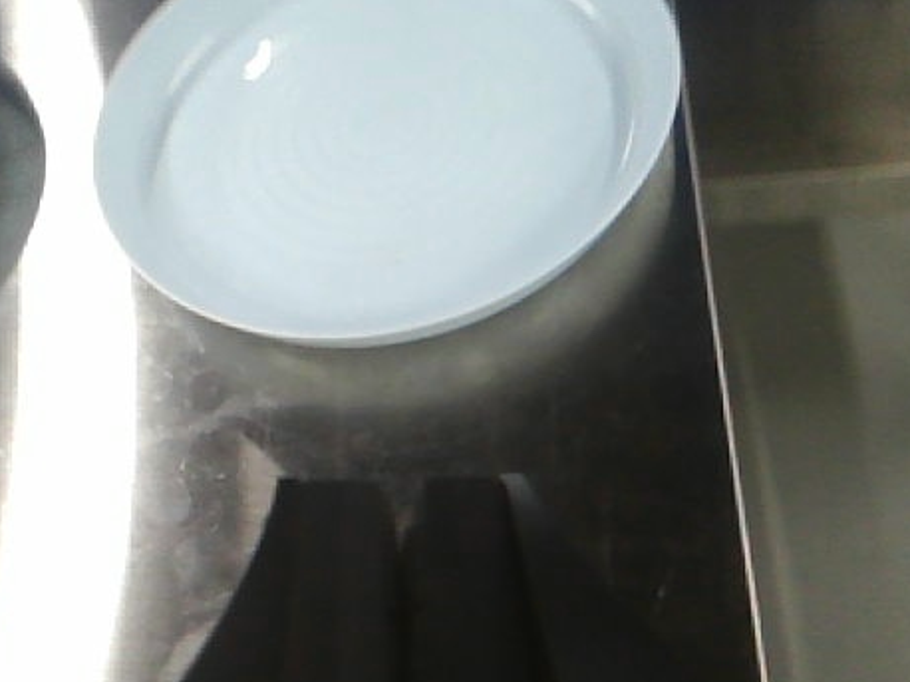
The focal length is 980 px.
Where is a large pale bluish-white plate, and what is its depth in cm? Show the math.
Position in the image: (388, 116)
Endpoints: (100, 191), (677, 47)
Size in pixels = √((677 − 100)² + (191 − 47)²) = 595 px
Actual size ≈ 17.9 cm
Distance = focal length × actual size ÷ size in pixels = 980 × 17.9 ÷ 595 = 29.5 cm
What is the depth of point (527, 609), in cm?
8.7
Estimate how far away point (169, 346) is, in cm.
28.8
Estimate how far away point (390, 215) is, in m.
0.298
